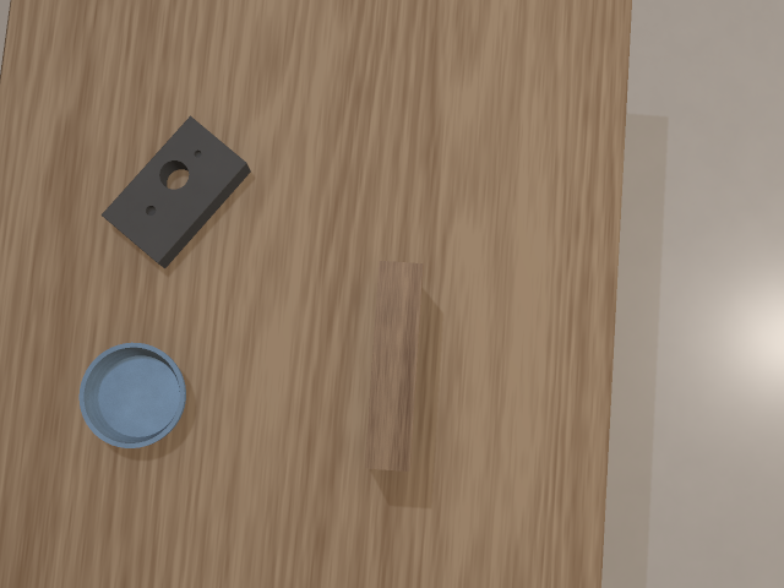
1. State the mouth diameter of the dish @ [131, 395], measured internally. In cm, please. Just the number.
8
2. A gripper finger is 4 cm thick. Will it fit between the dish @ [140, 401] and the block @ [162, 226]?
yes
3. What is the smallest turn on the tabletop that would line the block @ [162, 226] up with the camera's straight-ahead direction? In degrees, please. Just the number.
36
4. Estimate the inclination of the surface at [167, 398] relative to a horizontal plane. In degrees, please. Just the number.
0
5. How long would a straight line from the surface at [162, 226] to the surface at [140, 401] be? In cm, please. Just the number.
15
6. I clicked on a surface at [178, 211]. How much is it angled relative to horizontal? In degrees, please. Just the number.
0
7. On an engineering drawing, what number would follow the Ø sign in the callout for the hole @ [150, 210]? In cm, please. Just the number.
1
